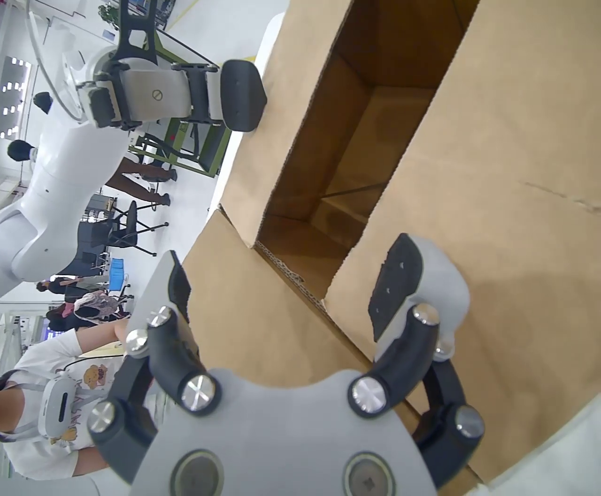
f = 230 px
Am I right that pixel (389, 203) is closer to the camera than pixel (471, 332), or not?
no
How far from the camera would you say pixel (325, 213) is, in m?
0.339
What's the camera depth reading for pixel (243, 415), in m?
0.053
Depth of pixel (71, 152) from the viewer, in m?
0.272
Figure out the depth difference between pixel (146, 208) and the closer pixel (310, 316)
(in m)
3.054
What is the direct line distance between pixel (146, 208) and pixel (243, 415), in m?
3.827
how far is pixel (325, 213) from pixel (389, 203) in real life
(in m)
0.219
